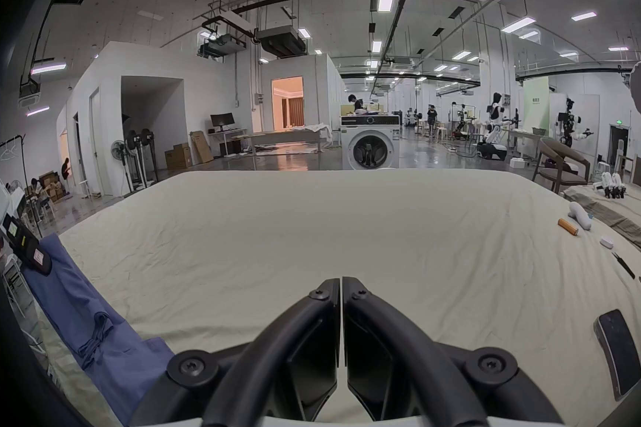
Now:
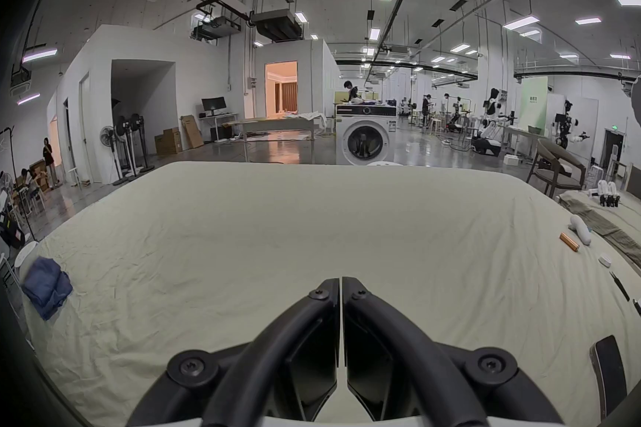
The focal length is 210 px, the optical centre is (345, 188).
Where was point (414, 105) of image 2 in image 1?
[419, 115]
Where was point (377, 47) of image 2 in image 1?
[380, 60]
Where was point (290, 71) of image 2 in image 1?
[296, 87]
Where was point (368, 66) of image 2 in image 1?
[373, 79]
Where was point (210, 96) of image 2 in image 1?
[219, 112]
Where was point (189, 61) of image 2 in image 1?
[197, 78]
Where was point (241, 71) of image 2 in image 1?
[248, 87]
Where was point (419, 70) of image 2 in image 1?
[423, 79]
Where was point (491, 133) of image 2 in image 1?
[496, 137]
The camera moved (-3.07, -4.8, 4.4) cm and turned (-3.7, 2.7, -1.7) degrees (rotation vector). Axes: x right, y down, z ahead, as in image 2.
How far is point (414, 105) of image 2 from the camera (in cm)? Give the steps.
Match in image 1: (419, 115)
Lens distortion: too large to triangulate
Estimated depth: about 677.7 cm
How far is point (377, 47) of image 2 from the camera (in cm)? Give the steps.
Match in image 1: (380, 60)
Lens distortion: too large to triangulate
Estimated depth: about 664.7 cm
